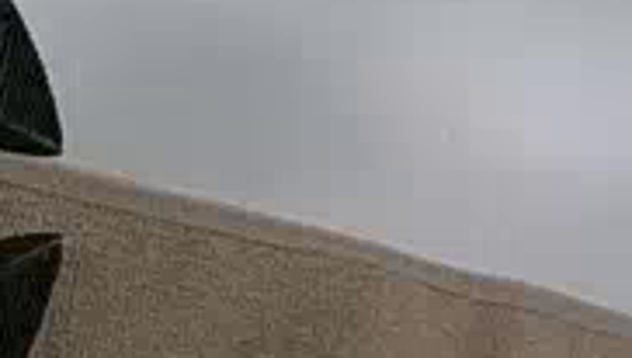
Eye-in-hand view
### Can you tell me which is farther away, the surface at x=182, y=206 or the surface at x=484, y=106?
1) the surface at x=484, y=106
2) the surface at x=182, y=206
1

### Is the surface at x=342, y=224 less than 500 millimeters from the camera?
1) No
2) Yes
2

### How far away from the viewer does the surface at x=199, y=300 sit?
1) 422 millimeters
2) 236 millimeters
2

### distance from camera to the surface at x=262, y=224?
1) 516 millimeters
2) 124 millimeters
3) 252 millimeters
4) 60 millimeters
3

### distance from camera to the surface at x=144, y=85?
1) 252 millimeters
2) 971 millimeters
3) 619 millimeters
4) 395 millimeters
1

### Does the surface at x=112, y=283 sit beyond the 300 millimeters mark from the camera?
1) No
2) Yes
1

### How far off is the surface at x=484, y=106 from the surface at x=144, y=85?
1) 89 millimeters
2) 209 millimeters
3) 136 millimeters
3

